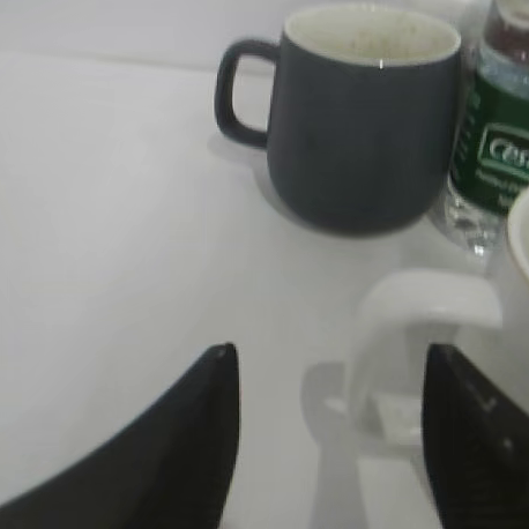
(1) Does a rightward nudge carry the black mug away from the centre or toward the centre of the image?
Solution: away from the centre
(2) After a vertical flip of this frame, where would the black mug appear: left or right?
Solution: right
